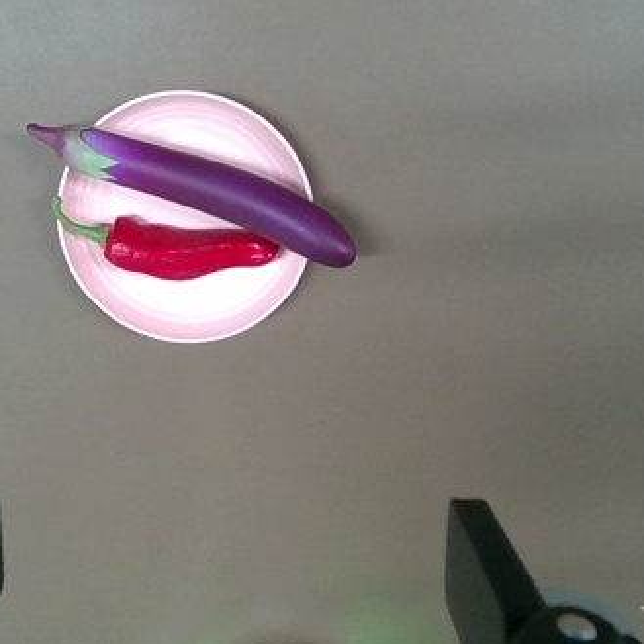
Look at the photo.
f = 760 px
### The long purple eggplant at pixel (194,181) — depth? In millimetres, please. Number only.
539

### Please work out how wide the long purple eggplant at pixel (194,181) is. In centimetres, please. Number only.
3.5

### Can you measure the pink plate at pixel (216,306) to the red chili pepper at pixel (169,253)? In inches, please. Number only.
2.6

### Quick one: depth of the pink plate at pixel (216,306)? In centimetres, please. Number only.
61.4

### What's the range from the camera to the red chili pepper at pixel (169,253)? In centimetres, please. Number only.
57.7

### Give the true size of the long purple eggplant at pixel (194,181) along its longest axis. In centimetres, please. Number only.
24.7

